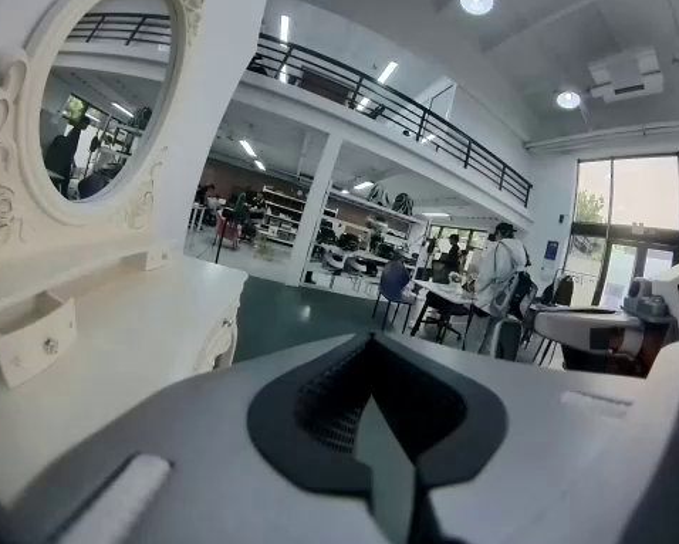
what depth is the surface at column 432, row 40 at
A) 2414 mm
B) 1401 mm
A) 2414 mm
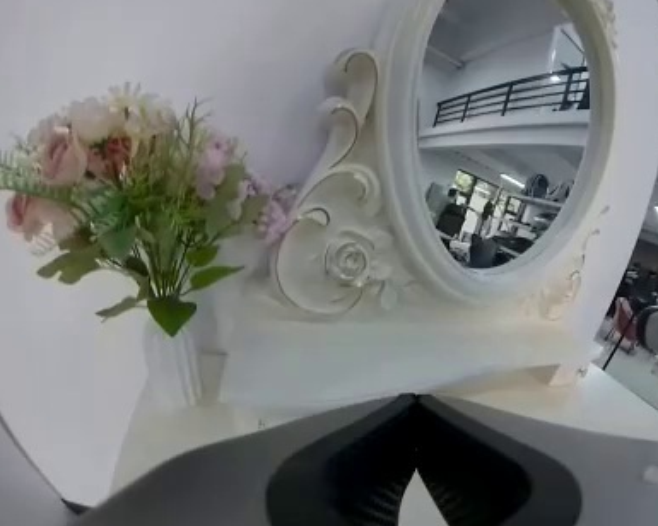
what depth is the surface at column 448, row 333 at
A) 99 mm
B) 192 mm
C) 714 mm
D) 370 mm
D) 370 mm
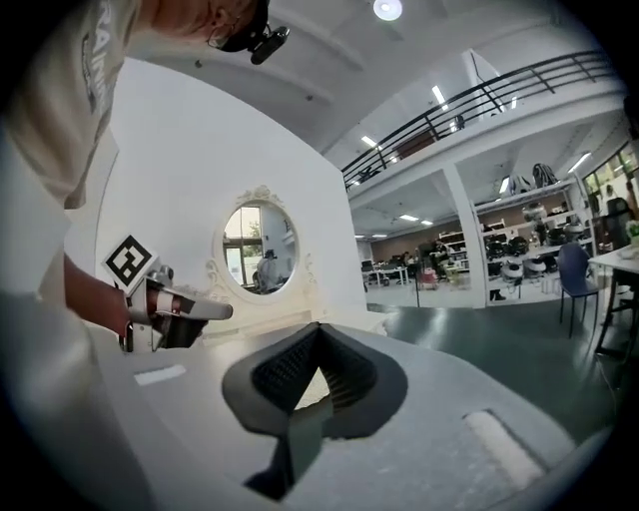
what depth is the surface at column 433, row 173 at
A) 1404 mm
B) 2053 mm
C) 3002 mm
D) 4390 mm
B) 2053 mm
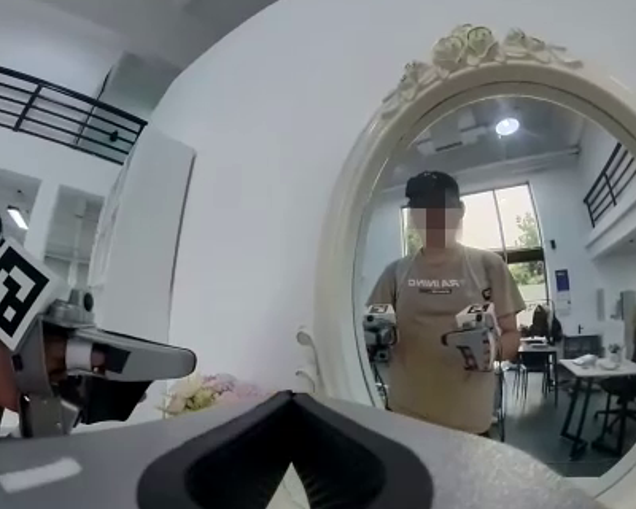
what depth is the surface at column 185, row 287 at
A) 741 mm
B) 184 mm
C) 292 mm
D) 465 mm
A) 741 mm
